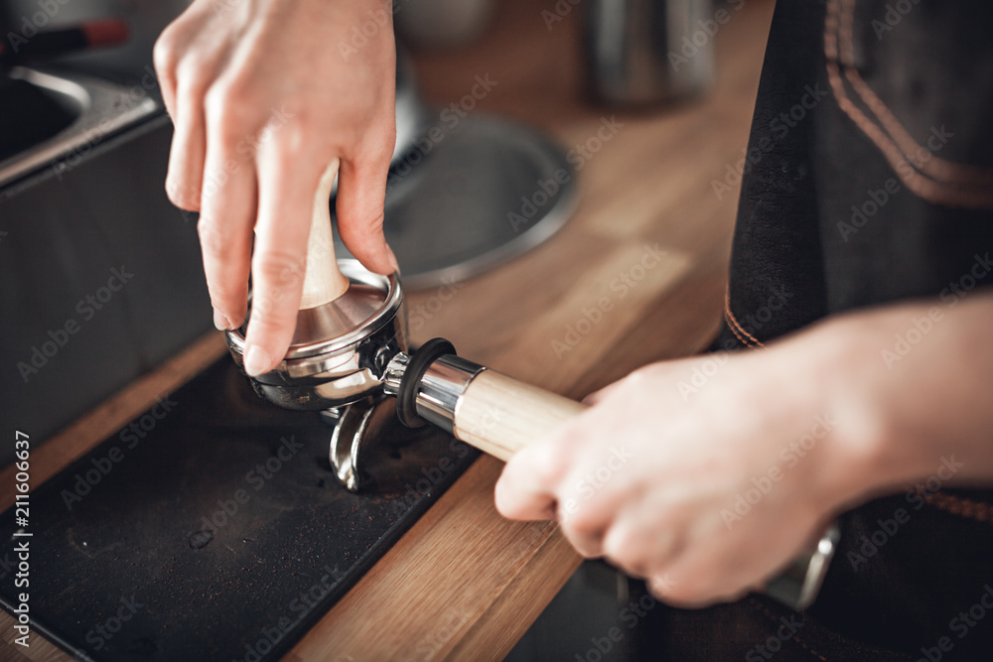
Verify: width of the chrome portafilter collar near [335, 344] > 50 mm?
yes
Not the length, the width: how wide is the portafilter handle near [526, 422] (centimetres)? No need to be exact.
3 cm
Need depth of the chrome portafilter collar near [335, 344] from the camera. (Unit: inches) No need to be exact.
14 in
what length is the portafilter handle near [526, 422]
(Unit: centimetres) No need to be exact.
16 cm
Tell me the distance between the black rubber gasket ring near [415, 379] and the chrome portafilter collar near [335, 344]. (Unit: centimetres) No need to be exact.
3 cm
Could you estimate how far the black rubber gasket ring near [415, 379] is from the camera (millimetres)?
347 mm
